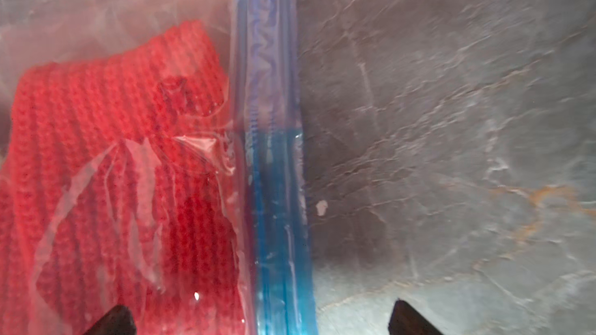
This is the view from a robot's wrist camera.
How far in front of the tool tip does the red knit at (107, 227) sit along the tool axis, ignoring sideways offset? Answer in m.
That'd be 0.031 metres.
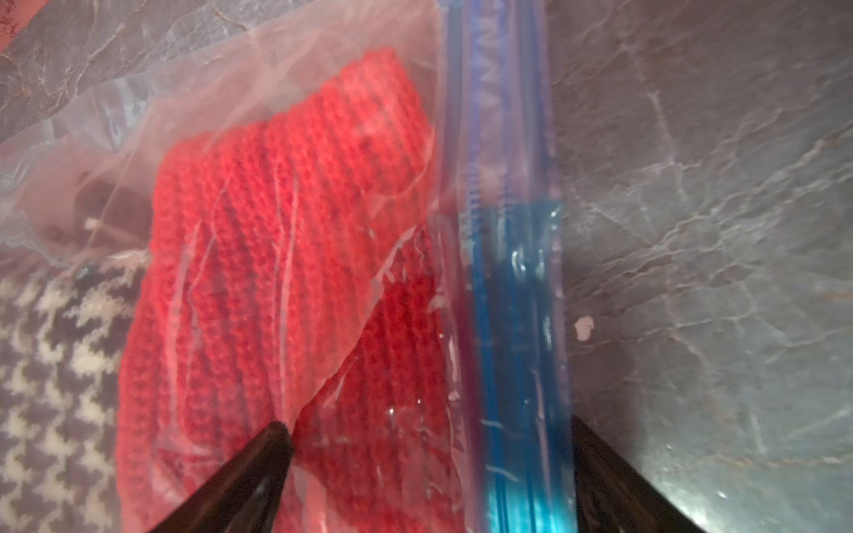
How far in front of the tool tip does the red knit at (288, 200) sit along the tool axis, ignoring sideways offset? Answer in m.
That'd be 0.028 metres.
